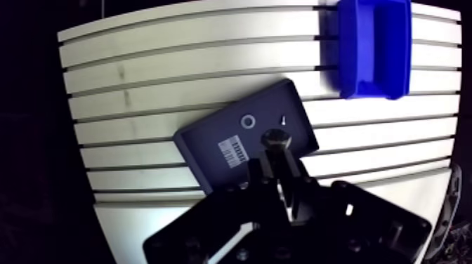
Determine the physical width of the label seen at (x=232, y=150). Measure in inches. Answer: roughly 1.4 inches
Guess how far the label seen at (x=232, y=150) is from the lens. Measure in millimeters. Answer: roughly 455 millimeters
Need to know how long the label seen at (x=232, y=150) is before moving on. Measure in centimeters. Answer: roughly 5.1 centimeters
